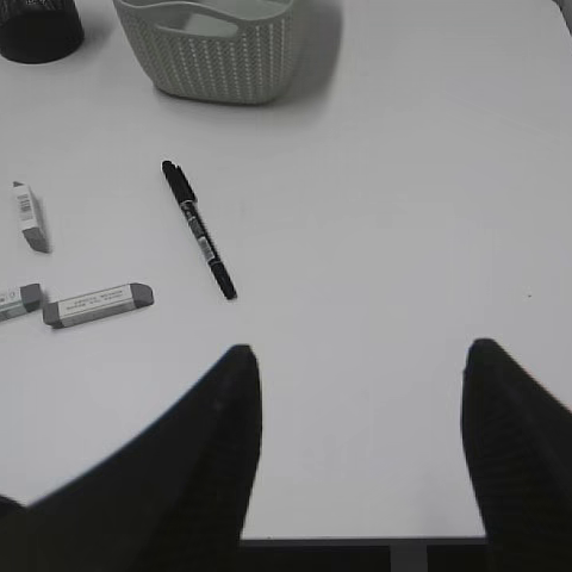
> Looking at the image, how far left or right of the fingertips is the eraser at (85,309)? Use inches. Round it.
left: 7 inches
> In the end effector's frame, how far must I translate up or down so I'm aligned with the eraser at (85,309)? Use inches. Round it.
down: 4 inches
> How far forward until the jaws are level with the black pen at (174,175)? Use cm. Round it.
34 centimetres
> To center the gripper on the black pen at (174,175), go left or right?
left
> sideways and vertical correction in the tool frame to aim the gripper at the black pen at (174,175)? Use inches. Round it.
left: 6 inches, then down: 2 inches
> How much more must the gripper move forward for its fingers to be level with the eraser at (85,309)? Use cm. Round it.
23 centimetres
